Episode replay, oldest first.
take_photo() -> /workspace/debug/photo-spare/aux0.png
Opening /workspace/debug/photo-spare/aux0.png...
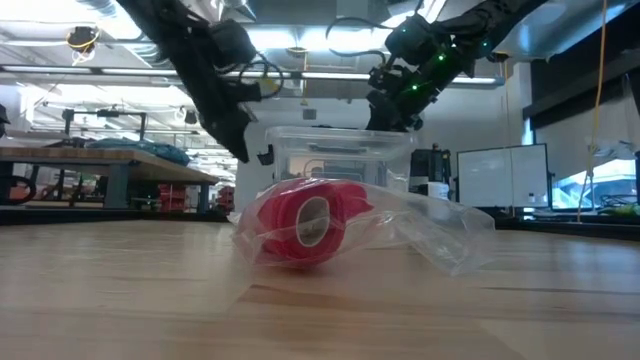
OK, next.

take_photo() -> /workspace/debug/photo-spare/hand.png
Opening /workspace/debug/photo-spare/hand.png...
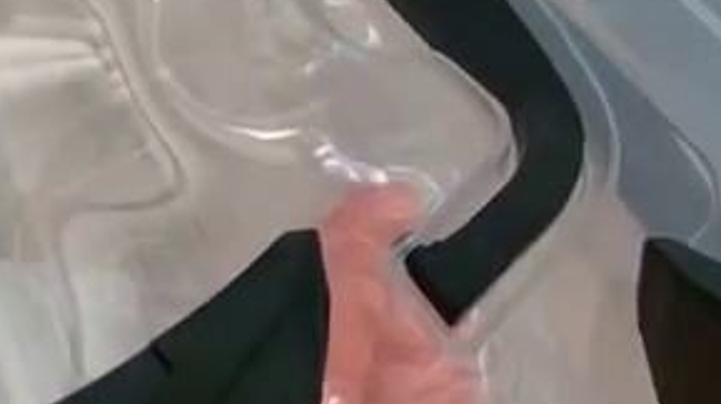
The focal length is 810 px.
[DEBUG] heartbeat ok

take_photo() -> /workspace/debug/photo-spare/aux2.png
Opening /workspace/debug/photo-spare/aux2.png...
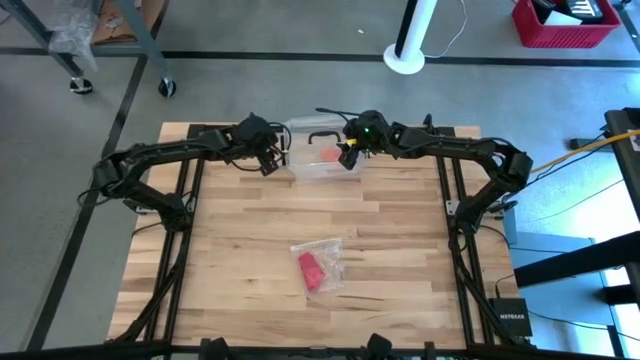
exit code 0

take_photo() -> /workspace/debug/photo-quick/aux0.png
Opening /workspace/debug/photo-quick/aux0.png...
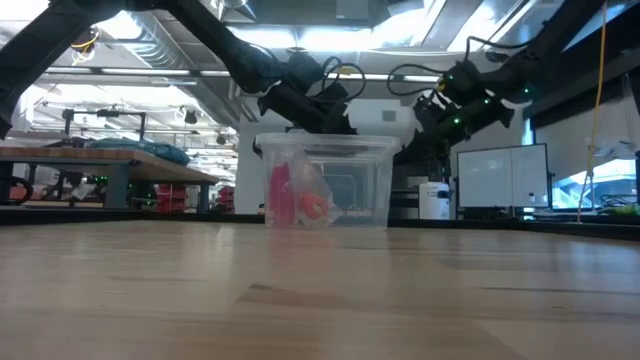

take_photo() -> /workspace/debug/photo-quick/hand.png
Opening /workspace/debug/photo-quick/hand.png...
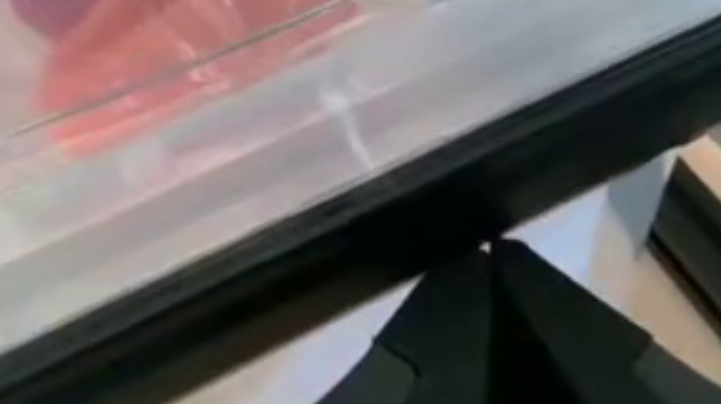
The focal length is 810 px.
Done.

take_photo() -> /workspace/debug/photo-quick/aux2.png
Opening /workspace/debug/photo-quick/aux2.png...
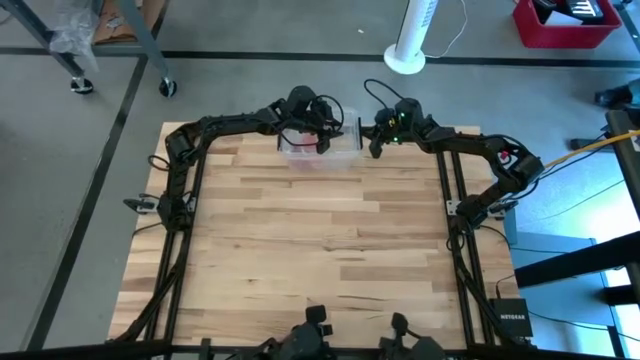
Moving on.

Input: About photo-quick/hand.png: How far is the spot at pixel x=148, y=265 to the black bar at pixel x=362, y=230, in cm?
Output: 2.5
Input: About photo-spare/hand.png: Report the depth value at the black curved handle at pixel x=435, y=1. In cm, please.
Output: 29.9
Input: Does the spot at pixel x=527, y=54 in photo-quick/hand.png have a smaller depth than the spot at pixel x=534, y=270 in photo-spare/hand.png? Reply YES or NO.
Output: YES
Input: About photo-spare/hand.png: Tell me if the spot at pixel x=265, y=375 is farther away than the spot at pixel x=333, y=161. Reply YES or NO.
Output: NO
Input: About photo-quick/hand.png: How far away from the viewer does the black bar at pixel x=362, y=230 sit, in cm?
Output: 9.6
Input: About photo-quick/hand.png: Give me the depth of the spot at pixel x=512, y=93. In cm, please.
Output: 10.0
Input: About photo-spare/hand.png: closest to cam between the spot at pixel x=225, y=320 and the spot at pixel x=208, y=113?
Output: spot at pixel x=225, y=320
